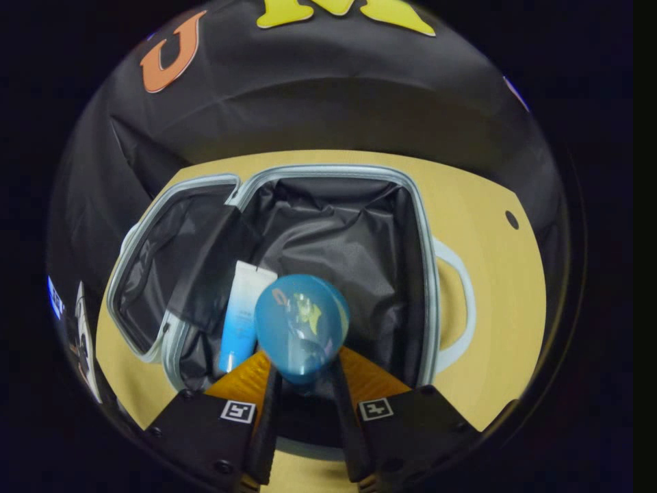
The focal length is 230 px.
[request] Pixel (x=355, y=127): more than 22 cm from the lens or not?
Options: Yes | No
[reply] Yes
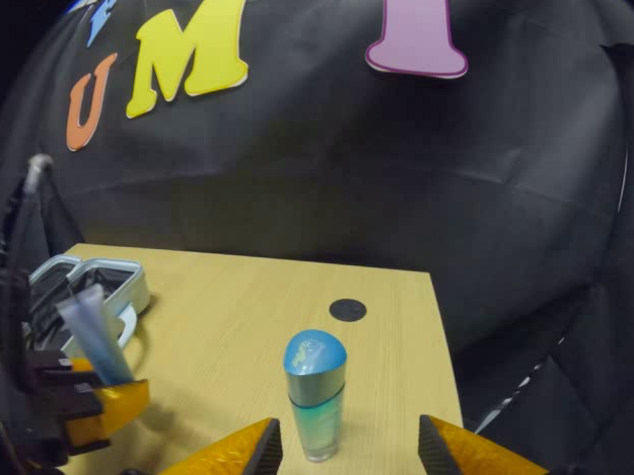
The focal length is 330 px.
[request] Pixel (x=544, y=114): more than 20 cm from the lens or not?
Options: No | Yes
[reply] Yes
